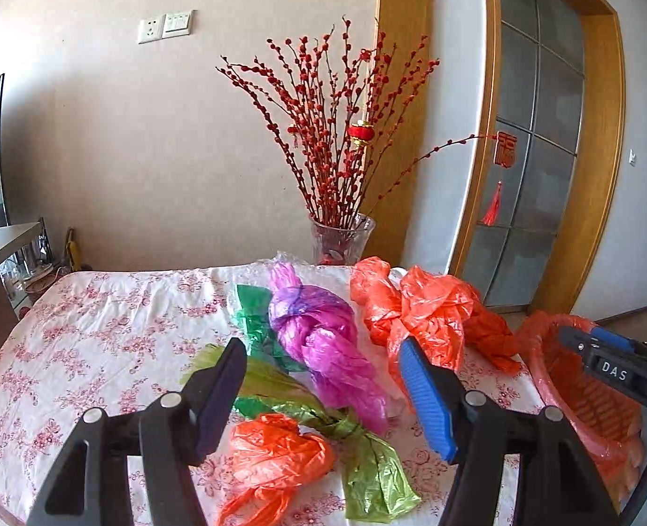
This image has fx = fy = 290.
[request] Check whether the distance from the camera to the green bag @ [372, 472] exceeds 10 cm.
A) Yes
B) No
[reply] A)
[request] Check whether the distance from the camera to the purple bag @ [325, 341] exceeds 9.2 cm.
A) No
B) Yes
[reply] B)
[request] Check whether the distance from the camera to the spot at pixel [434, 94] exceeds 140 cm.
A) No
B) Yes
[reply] A)
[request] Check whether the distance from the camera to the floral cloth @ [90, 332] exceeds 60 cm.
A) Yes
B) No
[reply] B)
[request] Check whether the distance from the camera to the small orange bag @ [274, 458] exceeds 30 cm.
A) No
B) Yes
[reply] A)
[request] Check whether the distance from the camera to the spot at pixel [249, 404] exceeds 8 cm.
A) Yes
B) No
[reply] A)
